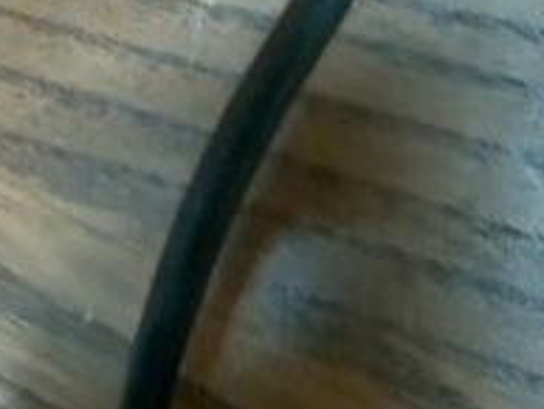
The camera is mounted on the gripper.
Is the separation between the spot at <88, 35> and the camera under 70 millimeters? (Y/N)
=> N
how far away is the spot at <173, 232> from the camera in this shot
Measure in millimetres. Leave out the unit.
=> 105
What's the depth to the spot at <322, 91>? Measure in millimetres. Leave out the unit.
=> 104
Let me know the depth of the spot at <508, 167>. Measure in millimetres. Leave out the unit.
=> 101
